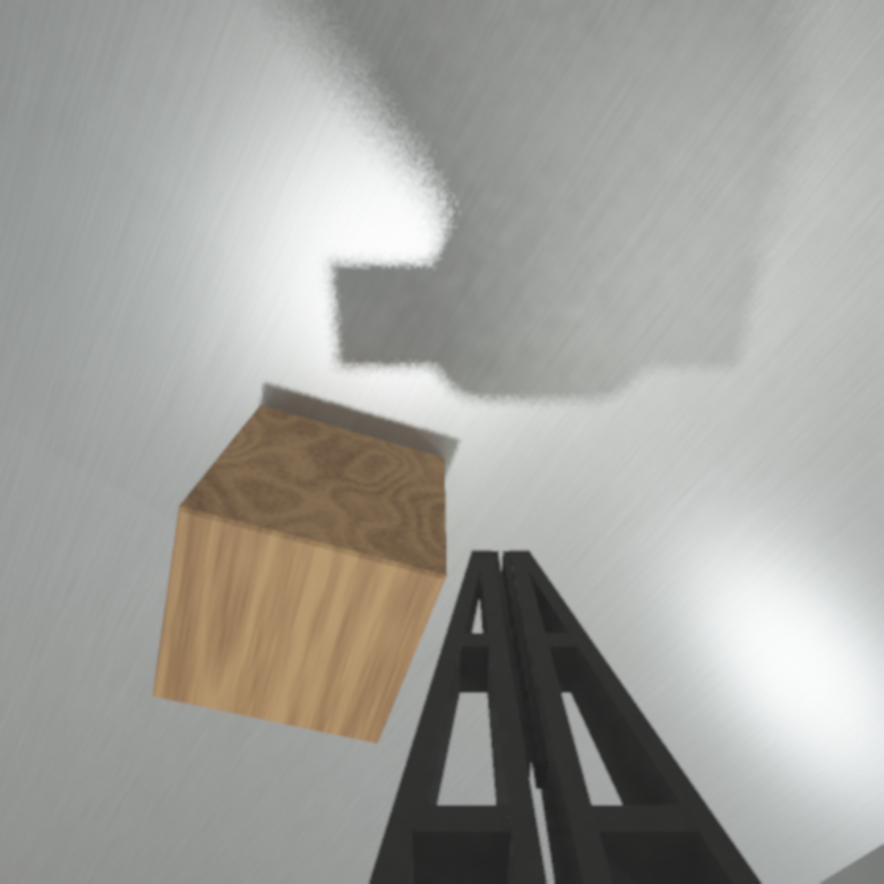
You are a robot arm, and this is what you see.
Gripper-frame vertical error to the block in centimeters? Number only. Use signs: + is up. -1.6
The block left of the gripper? Yep.
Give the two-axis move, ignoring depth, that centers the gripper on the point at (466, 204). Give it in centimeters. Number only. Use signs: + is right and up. -0.4, 5.3
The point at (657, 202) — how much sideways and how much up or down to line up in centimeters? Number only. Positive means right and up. 4.2, 5.3
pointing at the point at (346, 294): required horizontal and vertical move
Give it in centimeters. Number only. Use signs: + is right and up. -3.4, 3.2
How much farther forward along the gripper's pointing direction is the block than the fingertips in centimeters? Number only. 1.6
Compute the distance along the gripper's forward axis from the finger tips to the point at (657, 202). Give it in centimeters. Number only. 6.9
